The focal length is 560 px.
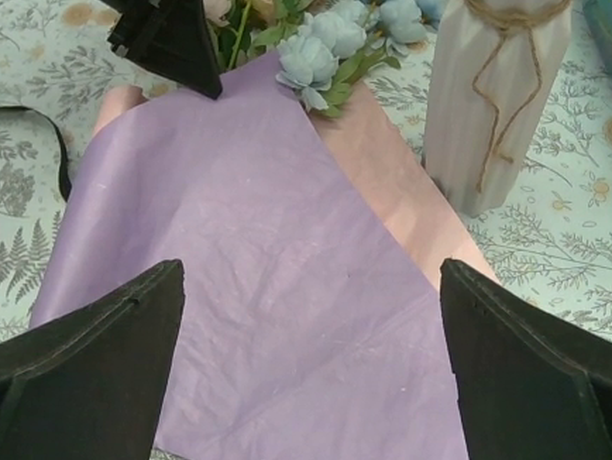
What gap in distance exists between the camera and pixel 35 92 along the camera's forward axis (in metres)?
0.60

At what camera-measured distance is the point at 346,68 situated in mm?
514

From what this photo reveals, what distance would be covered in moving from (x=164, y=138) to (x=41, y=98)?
0.23 meters

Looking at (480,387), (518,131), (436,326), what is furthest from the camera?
(436,326)

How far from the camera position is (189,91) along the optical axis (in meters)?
0.47

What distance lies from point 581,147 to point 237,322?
34.2cm

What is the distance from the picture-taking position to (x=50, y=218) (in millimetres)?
526

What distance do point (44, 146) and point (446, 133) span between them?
40.7 centimetres

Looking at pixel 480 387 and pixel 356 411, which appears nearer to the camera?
pixel 480 387

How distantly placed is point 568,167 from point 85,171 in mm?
410

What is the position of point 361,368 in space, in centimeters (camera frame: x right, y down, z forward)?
(4.3, 10.6, 43.0)

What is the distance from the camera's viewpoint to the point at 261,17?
1.892ft

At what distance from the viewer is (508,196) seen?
480mm

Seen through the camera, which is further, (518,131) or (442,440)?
(442,440)

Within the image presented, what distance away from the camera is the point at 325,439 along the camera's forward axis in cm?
41.2

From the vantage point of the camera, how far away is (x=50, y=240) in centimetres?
51.5

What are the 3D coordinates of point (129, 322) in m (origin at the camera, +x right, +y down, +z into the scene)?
(-0.034, 0.018, 0.108)

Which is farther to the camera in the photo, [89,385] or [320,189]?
[320,189]

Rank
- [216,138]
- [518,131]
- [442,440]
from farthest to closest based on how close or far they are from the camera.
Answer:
[216,138] > [442,440] > [518,131]

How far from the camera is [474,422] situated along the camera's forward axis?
11.9 centimetres

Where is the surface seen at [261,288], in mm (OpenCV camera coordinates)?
(-37, 49, 468)

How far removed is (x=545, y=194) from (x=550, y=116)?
0.280 ft

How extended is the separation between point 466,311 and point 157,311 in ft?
0.23
